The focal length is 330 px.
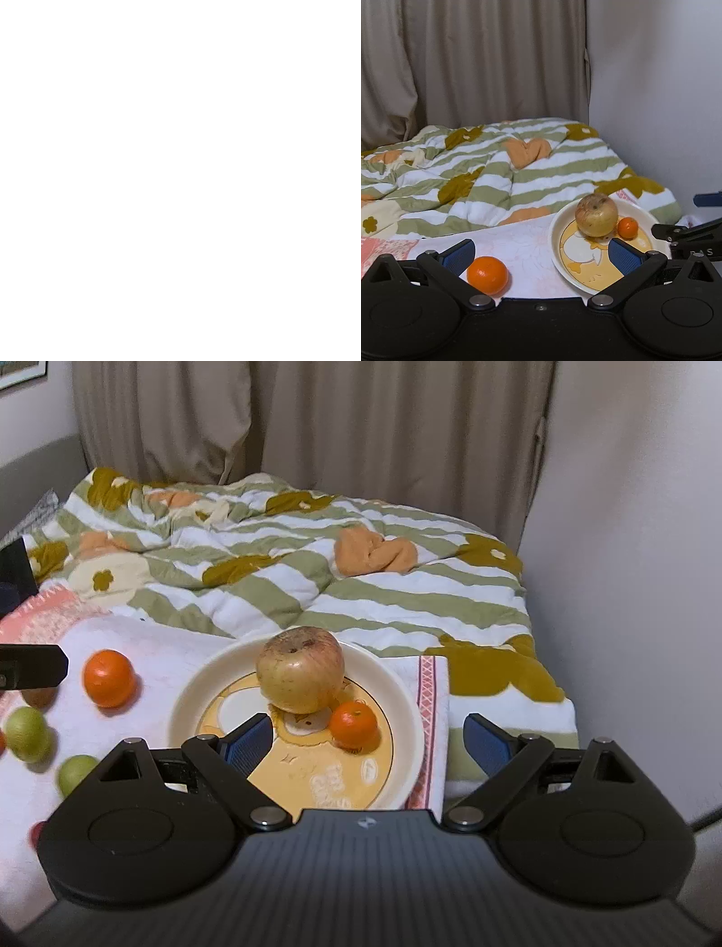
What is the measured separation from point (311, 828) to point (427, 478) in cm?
137.2

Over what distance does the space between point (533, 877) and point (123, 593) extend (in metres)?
0.892

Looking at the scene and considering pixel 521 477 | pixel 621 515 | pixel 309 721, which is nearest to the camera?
pixel 309 721

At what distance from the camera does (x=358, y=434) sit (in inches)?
44.59

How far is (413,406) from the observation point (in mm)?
1016

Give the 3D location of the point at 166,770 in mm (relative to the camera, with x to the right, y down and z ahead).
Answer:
(-56, 37, 78)

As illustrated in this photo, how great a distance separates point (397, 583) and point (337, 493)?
2.457ft

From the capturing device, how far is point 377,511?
3.591ft

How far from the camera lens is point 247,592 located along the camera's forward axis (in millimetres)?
626

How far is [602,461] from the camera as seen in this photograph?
0.599 meters

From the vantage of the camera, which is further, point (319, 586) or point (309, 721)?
point (319, 586)

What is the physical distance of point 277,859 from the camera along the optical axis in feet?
0.147

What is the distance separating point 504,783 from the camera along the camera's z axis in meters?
0.068

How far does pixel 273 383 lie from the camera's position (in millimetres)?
973

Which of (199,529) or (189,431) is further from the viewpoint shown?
(189,431)

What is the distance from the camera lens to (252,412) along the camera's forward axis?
3.455 ft

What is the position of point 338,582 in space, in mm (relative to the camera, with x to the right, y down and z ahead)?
(-63, -130, 776)

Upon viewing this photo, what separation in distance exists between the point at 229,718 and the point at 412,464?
1225mm

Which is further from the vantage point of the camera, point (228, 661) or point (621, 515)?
point (621, 515)

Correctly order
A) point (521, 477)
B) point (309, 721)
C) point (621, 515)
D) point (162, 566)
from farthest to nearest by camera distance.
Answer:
point (521, 477) → point (162, 566) → point (621, 515) → point (309, 721)

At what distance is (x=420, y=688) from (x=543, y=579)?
84.8 centimetres

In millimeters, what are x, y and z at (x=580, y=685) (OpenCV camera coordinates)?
(514, 113, 685)

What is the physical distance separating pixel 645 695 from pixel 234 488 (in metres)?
1.375
